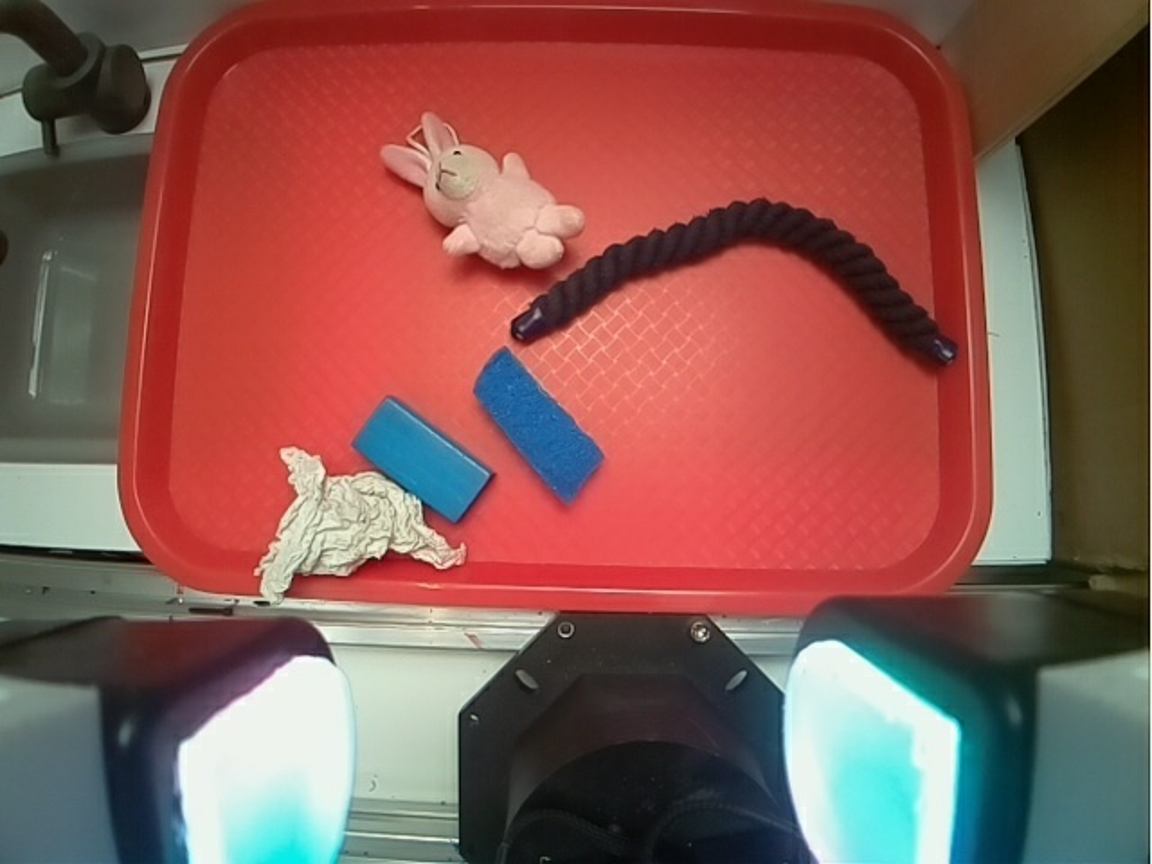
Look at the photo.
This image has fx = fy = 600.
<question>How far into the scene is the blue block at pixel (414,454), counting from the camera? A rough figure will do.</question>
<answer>11 inches</answer>
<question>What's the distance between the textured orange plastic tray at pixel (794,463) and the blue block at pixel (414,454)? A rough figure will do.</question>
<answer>7 inches</answer>
